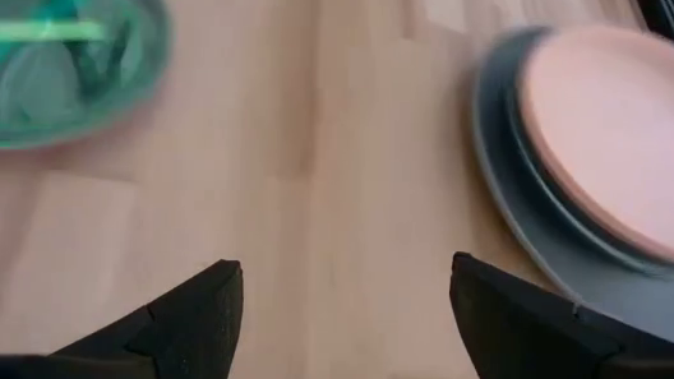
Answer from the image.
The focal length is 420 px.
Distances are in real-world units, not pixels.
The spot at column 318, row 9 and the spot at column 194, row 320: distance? The distance is about 273 millimetres.
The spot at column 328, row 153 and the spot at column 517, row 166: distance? The distance is about 124 millimetres.
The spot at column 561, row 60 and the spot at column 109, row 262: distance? The distance is about 300 millimetres.
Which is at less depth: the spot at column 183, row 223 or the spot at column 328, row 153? The spot at column 183, row 223, it seems.
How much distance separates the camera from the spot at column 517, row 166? 273 millimetres from the camera.
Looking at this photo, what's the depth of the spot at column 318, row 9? It's roughly 297 millimetres from the lens.
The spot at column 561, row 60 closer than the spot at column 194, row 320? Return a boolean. false
